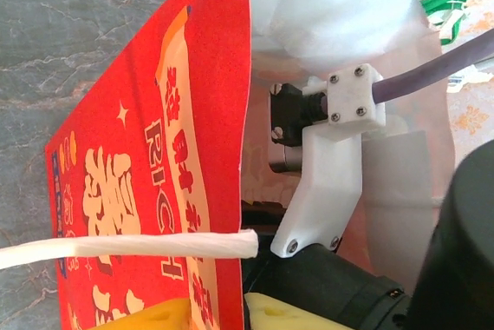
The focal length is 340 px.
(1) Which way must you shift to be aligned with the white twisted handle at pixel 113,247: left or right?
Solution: left
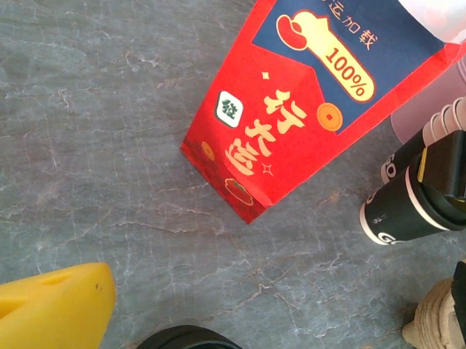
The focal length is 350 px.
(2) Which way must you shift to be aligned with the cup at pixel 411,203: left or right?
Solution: right
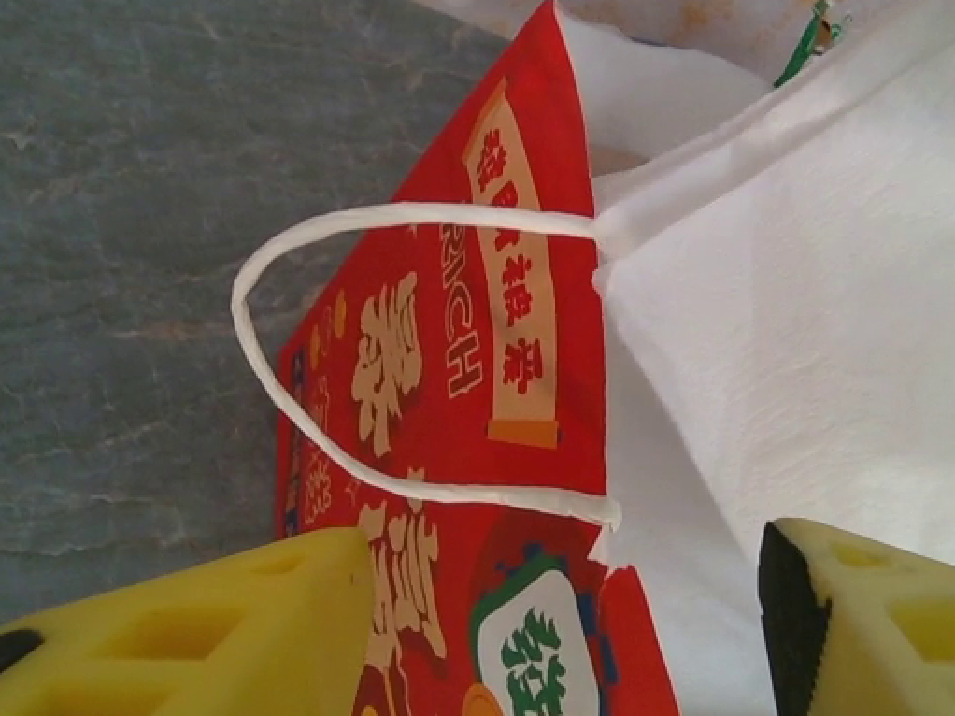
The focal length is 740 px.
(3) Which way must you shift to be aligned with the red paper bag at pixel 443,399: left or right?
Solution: left
